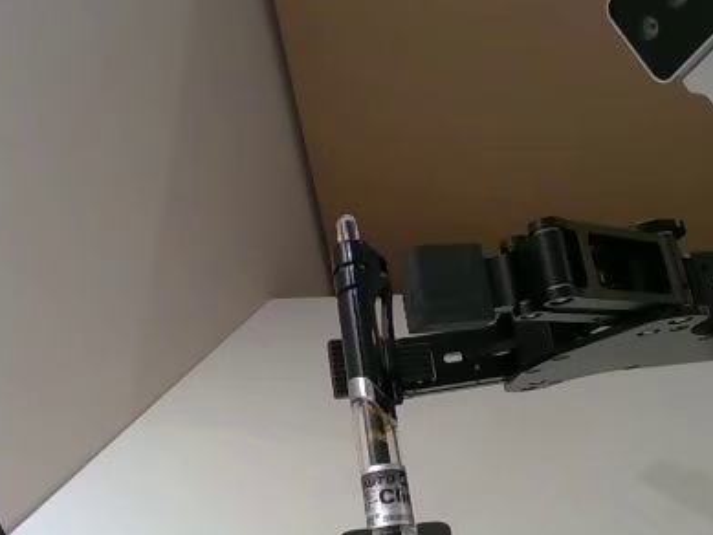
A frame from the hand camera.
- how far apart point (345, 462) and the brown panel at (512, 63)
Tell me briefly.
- My estimate is 18.4 inches.
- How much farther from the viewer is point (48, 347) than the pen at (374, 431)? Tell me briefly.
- Just about 15.5 inches.
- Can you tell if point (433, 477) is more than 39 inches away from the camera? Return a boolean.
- False
